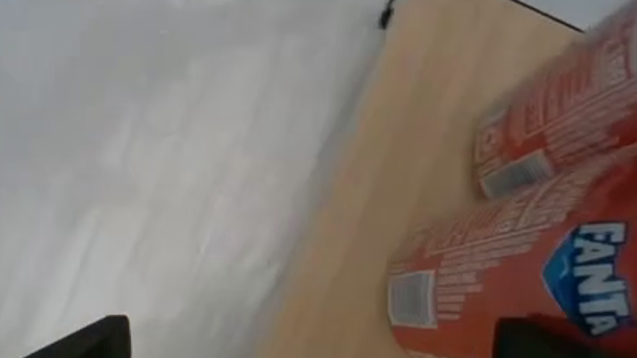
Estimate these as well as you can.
Operator: Gripper needs to face the red cola can near (615, 254). What's the shift across and up/down? Tell me briefly.
Robot: Go 5.2 centimetres to the right and 2.3 centimetres up.
Operator: Range to the red cola can near (615, 254)? Tell me briefly.
Robot: Maybe 9.0 centimetres.
